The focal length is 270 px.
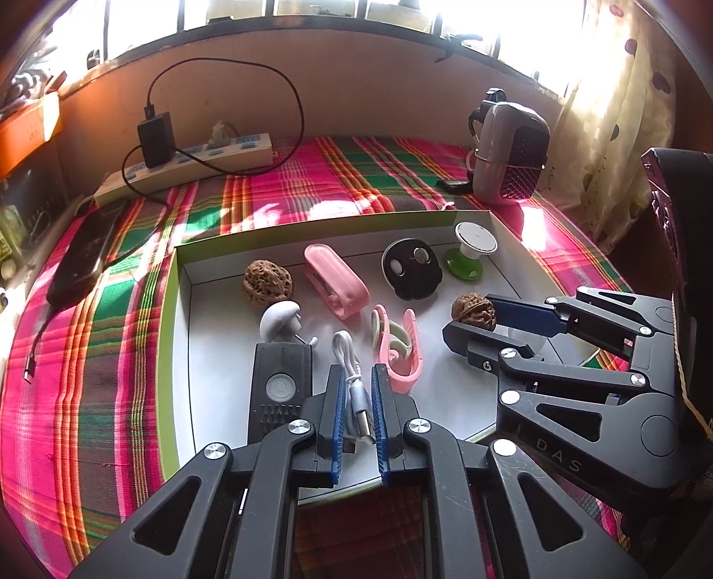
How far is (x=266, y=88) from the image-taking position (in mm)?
306

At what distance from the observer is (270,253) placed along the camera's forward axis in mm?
169

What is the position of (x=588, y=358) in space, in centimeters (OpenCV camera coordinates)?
(15.8, 3.8, 13.4)

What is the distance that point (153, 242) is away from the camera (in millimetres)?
194

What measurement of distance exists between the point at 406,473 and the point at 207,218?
0.808 ft

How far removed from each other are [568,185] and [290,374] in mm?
775

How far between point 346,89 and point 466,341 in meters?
0.423

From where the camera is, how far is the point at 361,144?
1.255 feet

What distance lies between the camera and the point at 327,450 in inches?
2.83

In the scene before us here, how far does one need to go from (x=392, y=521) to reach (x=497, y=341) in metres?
0.099

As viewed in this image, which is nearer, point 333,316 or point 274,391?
point 274,391

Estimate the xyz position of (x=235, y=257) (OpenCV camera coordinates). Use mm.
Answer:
(-77, -29, 162)

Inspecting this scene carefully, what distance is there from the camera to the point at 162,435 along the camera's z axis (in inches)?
3.03

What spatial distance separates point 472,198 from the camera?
11.89 inches

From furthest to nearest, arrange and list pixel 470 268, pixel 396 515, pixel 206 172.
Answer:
1. pixel 206 172
2. pixel 470 268
3. pixel 396 515

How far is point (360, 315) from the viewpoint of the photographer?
0.546ft

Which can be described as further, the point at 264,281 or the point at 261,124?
the point at 261,124
